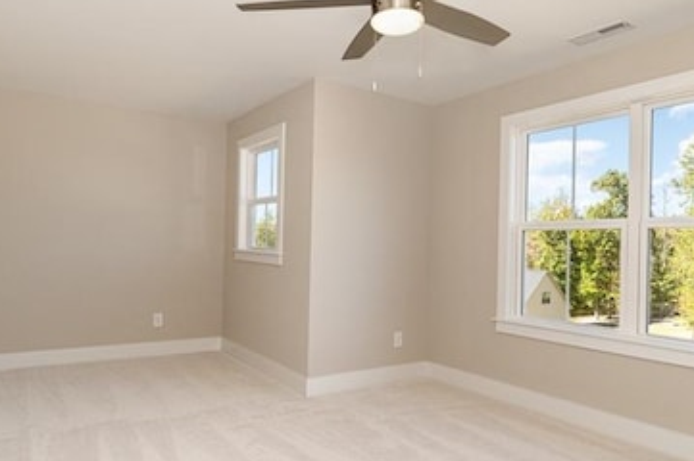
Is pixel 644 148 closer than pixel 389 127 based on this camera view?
Yes

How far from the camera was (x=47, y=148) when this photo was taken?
485 cm

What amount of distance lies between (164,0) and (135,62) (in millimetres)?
1168

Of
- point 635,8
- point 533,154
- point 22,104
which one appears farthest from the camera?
point 22,104

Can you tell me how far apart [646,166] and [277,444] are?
277cm

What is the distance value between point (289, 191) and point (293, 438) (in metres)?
2.05

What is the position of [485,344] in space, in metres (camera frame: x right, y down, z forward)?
(1.10, 0.91, 4.14)

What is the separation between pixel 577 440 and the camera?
3.11 meters

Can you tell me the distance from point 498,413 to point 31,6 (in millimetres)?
3795

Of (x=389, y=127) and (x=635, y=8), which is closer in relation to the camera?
(x=635, y=8)

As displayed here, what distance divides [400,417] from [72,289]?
11.0ft

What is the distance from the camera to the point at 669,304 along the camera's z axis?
3.10 m

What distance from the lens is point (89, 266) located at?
504cm

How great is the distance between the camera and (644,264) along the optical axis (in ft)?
10.5

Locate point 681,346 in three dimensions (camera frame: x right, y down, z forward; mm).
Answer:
(1899, 661, 2947)

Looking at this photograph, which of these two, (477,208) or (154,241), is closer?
(477,208)

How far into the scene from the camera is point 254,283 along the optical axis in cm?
499

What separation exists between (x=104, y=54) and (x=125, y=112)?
5.20ft

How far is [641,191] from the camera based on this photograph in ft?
10.5

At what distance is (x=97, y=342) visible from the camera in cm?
504

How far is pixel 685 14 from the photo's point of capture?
281 cm

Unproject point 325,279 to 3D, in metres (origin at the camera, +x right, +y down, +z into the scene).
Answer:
(-0.16, 0.39, 4.15)

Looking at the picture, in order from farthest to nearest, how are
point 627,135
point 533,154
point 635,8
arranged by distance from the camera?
point 533,154, point 627,135, point 635,8
